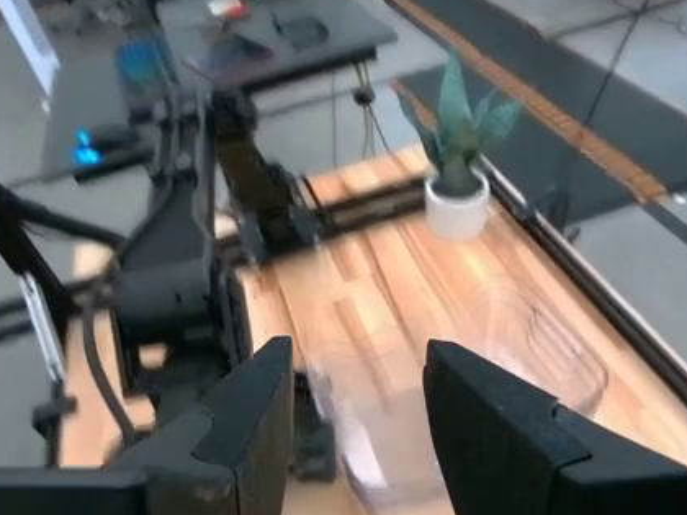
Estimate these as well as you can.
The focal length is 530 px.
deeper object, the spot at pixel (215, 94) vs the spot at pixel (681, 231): The spot at pixel (681, 231).
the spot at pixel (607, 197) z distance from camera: 2.2 m.
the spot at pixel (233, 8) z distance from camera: 1.3 m.
